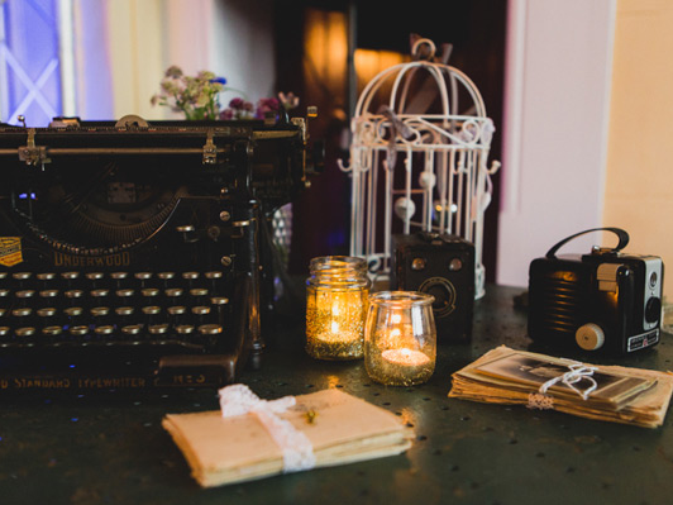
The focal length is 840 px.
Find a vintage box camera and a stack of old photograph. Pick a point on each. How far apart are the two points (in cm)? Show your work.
Vintage box camera: at (596, 299), depth ~ 75.4 cm
Stack of old photograph: at (568, 386), depth ~ 63.1 cm
Gap in the image plane ~ 8.7 cm
Depth gap = 75.4 - 63.1 = 12.3 cm
Straight-line distance = sqrt(gap in the image plane**2 + depth gap**2) = sqrt(8.7**2 + 12.3**2) = 15.1 cm
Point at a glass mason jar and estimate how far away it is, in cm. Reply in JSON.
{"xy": [335, 308], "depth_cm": 74.4}
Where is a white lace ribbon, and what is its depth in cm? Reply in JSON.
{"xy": [271, 423], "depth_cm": 57.1}
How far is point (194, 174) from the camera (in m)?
0.791
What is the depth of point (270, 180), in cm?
84.3
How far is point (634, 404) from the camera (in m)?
0.611
